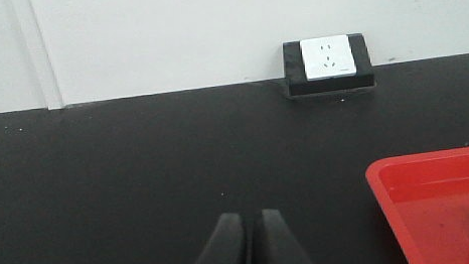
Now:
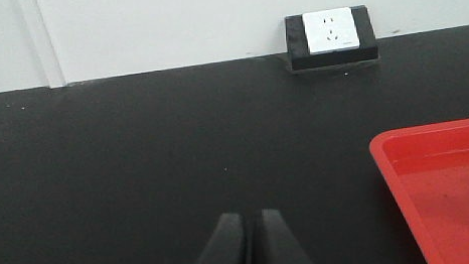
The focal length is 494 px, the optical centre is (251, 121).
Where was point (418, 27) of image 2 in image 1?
[414, 55]
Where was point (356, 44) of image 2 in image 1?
[353, 71]
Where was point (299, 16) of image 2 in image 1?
[297, 42]
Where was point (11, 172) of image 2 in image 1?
[6, 194]
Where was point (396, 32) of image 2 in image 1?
[392, 60]
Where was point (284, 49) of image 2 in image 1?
[281, 75]
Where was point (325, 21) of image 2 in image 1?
[322, 48]
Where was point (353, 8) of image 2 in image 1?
[350, 36]
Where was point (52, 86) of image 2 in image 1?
[51, 107]
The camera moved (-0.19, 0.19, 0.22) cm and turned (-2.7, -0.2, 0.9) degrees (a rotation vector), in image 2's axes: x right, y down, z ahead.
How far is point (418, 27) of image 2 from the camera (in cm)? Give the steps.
In image 1: (414, 55)
Lens distortion: small
Corrected for the turn = (414, 55) rotated by (2.7, 0.2, -0.9) degrees = (416, 28)
Shift in x = 416 - 418 = -2 px, too small to triangulate
Depth ≈ 91.0 cm
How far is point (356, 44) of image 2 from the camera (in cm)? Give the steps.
In image 1: (353, 71)
Lens distortion: small
Corrected for the turn = (353, 71) rotated by (2.7, 0.2, -0.9) degrees = (354, 46)
Shift in x = 354 - 356 = -2 px, too small to triangulate
Depth ≈ 82.8 cm
